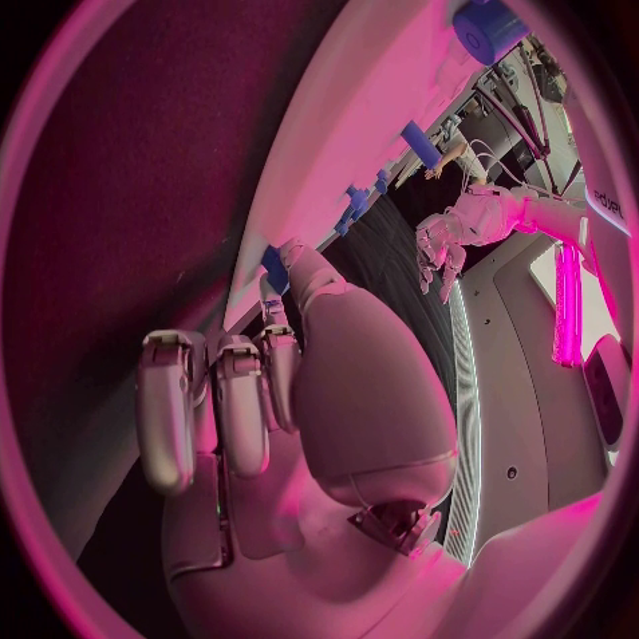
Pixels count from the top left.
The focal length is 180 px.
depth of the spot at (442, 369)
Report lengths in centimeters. 136
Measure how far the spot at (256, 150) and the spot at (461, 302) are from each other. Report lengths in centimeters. 304
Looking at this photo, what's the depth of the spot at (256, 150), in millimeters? 54
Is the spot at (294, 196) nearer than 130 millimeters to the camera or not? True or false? true
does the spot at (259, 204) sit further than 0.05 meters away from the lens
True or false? true
